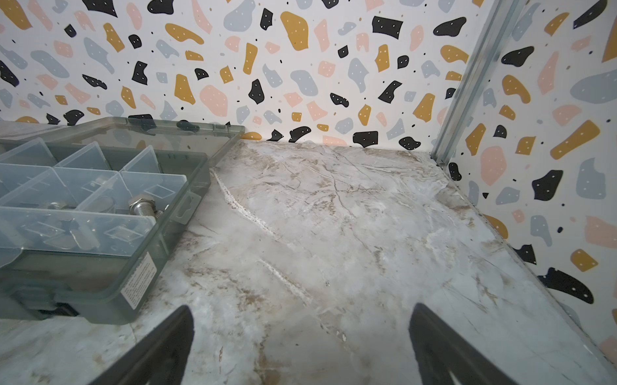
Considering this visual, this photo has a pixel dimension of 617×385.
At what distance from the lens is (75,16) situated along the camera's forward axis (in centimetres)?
37.2

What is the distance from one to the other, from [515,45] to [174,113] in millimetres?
632

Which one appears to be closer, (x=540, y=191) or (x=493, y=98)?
(x=540, y=191)

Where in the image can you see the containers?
(94, 185)

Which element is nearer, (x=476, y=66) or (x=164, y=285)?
(x=164, y=285)

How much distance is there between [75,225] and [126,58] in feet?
1.218

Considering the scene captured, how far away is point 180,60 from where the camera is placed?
41.3cm

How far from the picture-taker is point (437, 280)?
0.235 meters

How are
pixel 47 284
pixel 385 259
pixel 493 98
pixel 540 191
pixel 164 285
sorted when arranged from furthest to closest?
pixel 493 98 → pixel 540 191 → pixel 385 259 → pixel 164 285 → pixel 47 284

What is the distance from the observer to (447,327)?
8.0 cm

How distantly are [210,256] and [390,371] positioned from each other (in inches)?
7.42

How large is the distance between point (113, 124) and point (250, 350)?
53.2 cm

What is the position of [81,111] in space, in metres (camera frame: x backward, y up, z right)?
(-0.463, 0.165, -0.497)

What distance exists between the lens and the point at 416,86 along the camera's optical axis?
17.31 inches

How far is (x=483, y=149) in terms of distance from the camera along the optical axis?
0.409m

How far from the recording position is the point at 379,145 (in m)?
0.506

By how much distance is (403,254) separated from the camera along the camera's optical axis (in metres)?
0.258

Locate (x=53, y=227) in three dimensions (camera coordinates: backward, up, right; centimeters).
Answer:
(-19.7, -3.0, -23.8)
